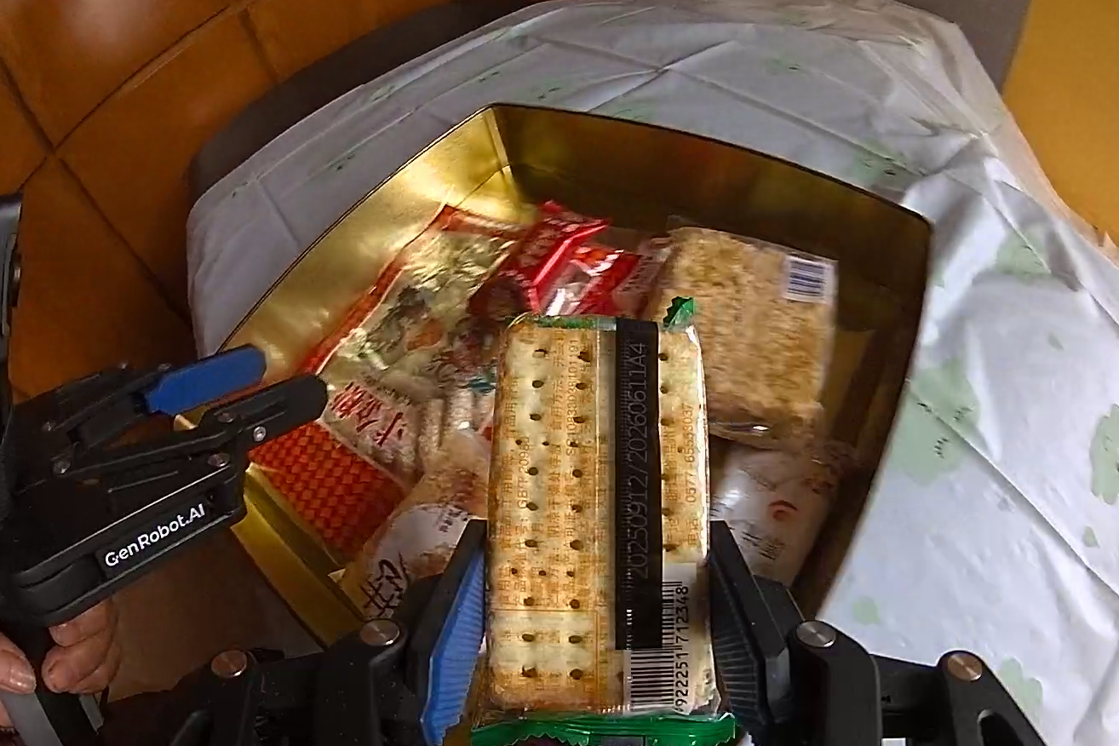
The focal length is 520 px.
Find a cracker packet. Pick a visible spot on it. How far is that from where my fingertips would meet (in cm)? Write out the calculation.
Where the fingertips would meet: pixel (599, 537), depth ~ 12.9 cm
Cracker packet: pixel (595, 630), depth ~ 9.7 cm
Ahead = object depth - fingertip depth = 9.7 - 12.9 = -3.2 cm
Right of the fingertips ~ -0.1 cm
Down from the fingertips ~ 1.1 cm
Total distance = sqrt(ahead**2 + right**2 + down**2) = sqrt((-3.2)**2 + (-0.1)**2 + 1.1**2) = 3.4 cm
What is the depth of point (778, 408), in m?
0.171
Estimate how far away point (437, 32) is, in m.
0.585
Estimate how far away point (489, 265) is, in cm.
26.2
